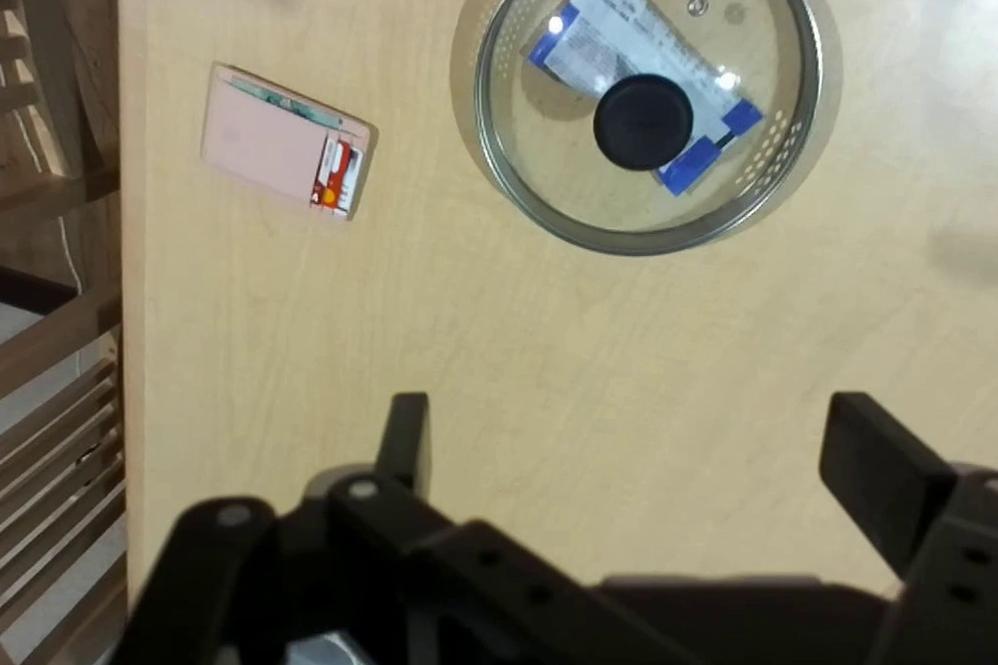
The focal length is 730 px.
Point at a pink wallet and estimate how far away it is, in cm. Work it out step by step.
Location: (284, 141)
Edges: (207, 109), (364, 177)
Span in pixels = √((364 − 207)² + (177 − 109)²) = 171 px
True span ≈ 11.8 cm
Depth = focal length × true span / span in pixels = 730 × 11.8 / 171 = 50.4 cm
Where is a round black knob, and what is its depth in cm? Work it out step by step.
Location: (642, 124)
Edges: (594, 122), (692, 122)
Span in pixels = 692 − 594 = 98 px
True span ≈ 5.3 cm
Depth = focal length × true span / span in pixels = 730 × 5.3 / 98 = 39.5 cm
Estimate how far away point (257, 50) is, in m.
0.490
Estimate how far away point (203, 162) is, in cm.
54.1
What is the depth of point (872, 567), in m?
0.650
